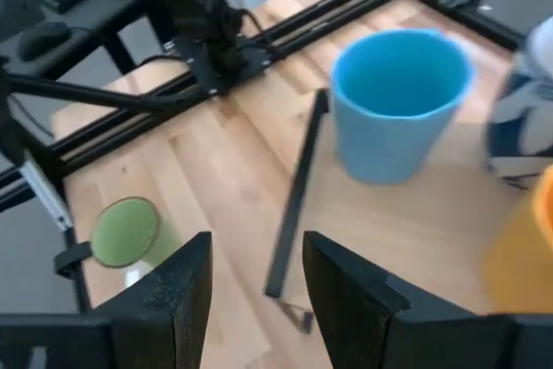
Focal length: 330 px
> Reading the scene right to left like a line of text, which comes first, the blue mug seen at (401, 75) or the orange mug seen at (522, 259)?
The orange mug
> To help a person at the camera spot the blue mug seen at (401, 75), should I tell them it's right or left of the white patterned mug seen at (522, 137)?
Left
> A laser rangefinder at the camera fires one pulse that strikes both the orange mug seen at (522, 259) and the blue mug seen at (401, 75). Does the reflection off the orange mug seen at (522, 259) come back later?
No
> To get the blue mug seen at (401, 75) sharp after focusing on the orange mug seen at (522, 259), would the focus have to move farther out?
Yes
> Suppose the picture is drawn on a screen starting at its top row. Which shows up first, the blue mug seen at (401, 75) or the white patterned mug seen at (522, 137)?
The blue mug
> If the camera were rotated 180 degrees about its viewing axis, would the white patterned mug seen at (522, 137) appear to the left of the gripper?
Yes
